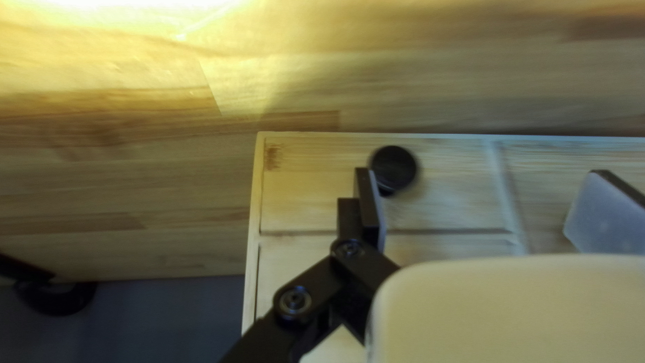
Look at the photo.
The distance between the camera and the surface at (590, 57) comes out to 8.3 inches.
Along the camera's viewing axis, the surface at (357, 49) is 7.8 inches out.
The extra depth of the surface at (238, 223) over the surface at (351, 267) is 12.2 inches.
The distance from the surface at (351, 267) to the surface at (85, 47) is 7.5 inches.
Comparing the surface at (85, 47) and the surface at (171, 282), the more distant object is the surface at (171, 282).
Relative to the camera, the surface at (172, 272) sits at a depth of 22.2 inches.
